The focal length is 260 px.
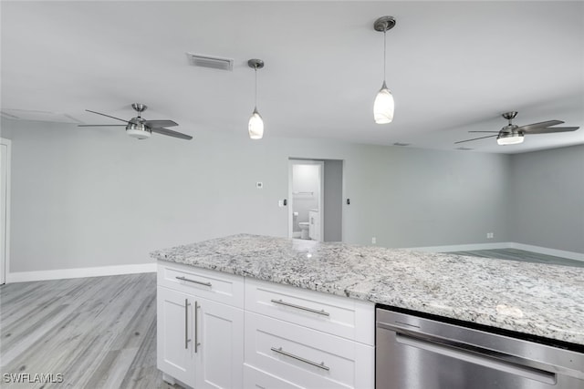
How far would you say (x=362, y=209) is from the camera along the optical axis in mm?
5539

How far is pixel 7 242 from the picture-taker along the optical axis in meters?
3.68

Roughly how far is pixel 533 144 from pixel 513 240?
8.88 feet

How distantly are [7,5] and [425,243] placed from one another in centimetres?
689

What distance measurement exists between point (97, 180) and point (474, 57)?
16.2 feet

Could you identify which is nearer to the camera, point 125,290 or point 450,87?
point 450,87

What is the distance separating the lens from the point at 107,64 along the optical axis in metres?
2.06

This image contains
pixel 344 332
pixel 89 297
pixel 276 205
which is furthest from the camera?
pixel 276 205

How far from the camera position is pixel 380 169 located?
5699 millimetres

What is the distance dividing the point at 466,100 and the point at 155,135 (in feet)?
14.5

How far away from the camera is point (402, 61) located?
2.01 meters

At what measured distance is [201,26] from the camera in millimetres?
1614

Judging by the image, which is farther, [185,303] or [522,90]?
[522,90]

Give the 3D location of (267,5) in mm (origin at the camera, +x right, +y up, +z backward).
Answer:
(-133, 1038, -1427)

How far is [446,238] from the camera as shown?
6.19m

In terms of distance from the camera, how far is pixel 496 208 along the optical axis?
21.6 feet

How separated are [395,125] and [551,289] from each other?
3.26m

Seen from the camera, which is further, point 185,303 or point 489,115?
point 489,115

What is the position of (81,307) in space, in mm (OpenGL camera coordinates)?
(-2402, -1292, -2965)

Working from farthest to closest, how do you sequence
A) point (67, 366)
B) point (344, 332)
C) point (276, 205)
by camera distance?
point (276, 205), point (67, 366), point (344, 332)

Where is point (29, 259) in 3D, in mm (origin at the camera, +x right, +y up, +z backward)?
(-3818, -943, -3777)

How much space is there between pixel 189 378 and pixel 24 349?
5.50 feet

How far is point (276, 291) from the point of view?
1.35 metres
